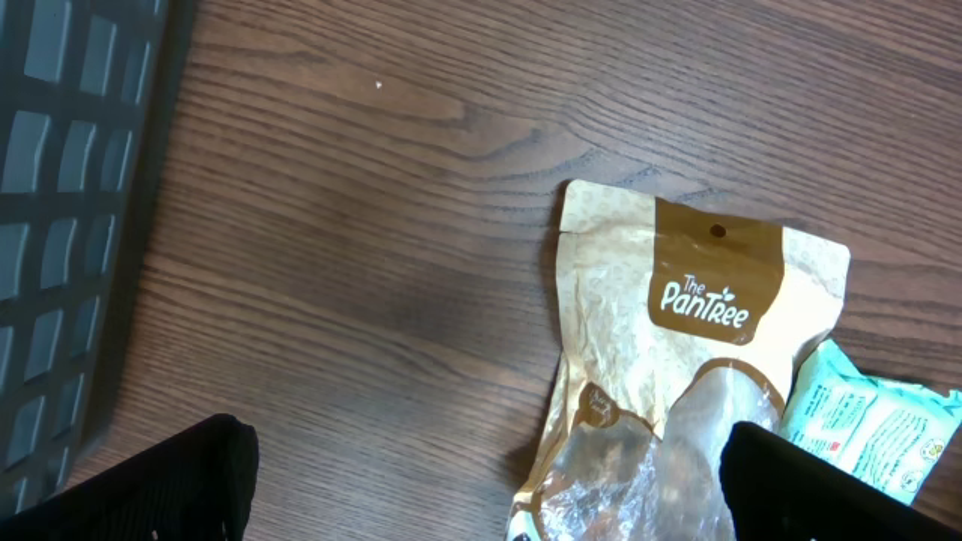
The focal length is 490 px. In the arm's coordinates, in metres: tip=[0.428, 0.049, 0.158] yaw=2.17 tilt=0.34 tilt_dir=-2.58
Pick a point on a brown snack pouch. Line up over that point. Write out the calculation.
Brown snack pouch: pixel (699, 292)
Where the gripper would land: (477, 299)
Error right in the picture ≈ 0.104 m
Error up in the picture ≈ 0.010 m
Picture right, in the arm's axes = (cos(yaw), sin(yaw)) = (cos(2.17), sin(2.17)) = (-0.564, 0.826)
Picture up, in the arm's axes = (-sin(yaw), cos(yaw)) = (-0.826, -0.564)
Move = error right × picture right + error up × picture up = 0.104 × (-0.564, 0.826) + 0.010 × (-0.826, -0.564) = (-0.067, 0.080) m
Target = tip + move = (0.428, 0.049) + (-0.067, 0.080) = (0.361, 0.129) m
Length of the move = √((-0.067)² + 0.080²) = 0.104 m
Already lined up (within 0.02 m)? 0.104 ≥ 0.02, so no
